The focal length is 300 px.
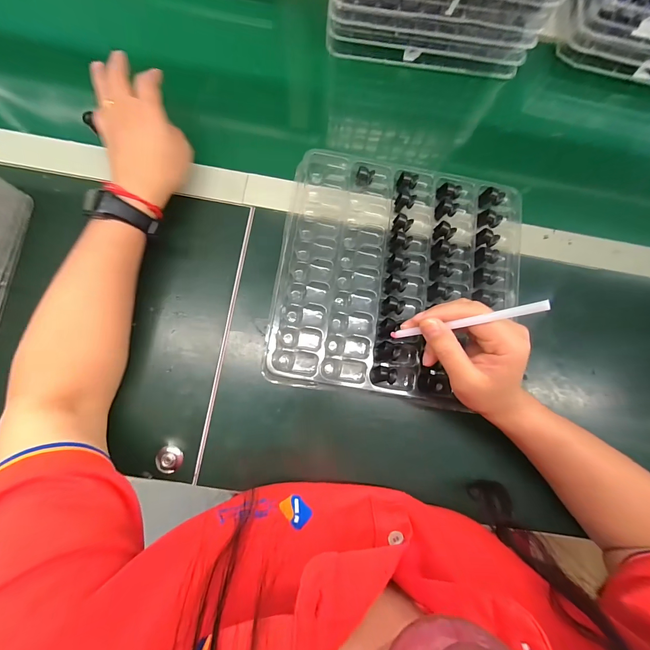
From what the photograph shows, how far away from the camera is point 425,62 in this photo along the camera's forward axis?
0.413 metres

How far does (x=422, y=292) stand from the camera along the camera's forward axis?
0.322m

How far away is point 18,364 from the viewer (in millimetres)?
245

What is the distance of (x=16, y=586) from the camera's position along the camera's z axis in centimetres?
14.7

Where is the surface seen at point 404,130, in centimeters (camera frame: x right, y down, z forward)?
(13.5, -33.0, 51.8)

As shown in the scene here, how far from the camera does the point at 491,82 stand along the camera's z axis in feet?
1.461

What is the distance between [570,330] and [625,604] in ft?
1.478

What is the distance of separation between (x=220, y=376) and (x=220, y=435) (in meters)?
0.059

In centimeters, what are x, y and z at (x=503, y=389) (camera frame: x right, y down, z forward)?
(13.9, 5.0, 23.6)

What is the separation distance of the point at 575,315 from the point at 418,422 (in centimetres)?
41.5

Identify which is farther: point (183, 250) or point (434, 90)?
point (434, 90)

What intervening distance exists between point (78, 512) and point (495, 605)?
244 mm

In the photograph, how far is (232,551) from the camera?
0.181m

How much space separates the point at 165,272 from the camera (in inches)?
13.01

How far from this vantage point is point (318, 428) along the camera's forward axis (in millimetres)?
311

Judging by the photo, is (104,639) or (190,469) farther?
(190,469)

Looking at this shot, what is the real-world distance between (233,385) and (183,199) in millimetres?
212

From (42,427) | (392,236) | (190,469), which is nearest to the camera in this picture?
(42,427)

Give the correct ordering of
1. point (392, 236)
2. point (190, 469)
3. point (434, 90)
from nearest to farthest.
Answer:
point (190, 469)
point (392, 236)
point (434, 90)

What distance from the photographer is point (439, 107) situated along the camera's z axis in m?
0.481

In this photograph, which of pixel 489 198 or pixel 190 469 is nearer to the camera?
pixel 190 469

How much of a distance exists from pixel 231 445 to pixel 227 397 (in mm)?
47

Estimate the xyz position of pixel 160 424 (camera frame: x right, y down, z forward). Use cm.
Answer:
(-16.5, 10.1, 30.4)
